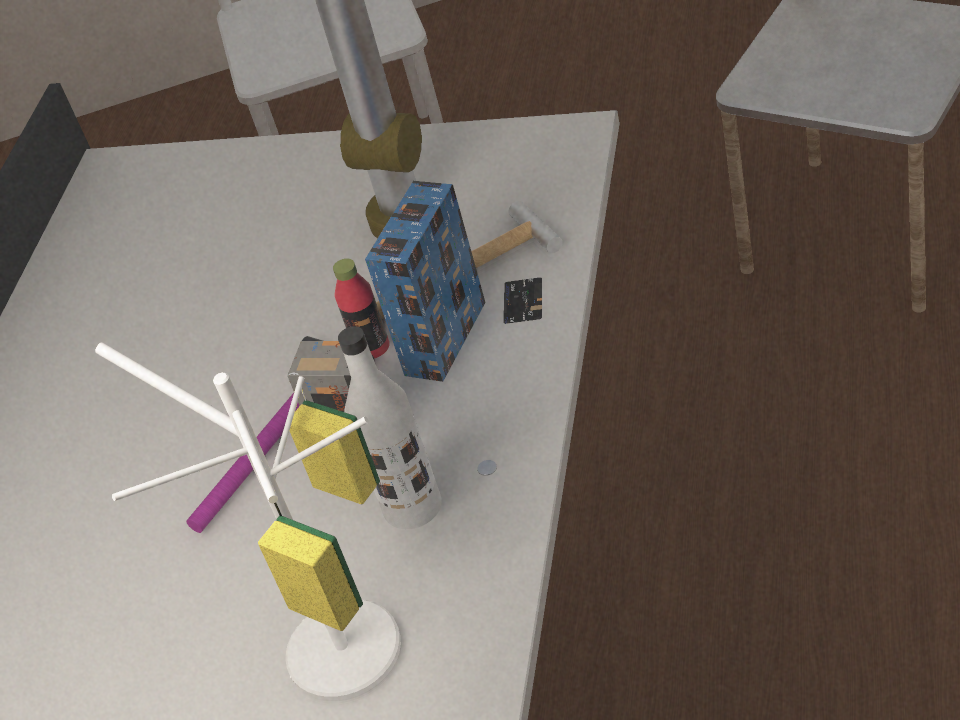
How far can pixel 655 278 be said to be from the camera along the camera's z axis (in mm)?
3508

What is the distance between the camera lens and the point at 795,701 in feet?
8.85

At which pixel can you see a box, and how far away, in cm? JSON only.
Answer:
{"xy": [426, 280], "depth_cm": 207.9}

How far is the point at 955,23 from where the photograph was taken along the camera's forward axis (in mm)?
3169

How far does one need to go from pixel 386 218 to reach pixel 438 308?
1.024 feet

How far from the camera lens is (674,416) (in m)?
3.21

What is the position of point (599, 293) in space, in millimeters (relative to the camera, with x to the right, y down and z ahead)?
(261, -145, 3511)

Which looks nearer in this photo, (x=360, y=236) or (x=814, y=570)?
(x=360, y=236)

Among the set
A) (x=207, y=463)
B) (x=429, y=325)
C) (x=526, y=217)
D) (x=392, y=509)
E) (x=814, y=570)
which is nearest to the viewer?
(x=207, y=463)

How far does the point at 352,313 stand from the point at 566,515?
3.417ft

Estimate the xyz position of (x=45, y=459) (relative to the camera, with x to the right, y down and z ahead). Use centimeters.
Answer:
(-60.1, 13.8, 222.0)

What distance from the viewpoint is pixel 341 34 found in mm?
2169

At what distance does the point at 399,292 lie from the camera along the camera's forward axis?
2.06 m

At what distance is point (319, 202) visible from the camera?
98.76 inches

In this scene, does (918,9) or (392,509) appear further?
(918,9)

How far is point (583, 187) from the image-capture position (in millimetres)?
2401

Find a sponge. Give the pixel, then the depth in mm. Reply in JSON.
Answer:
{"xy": [311, 572], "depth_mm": 1464}

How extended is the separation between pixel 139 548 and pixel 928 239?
6.582 ft

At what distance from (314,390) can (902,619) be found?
127.6 cm
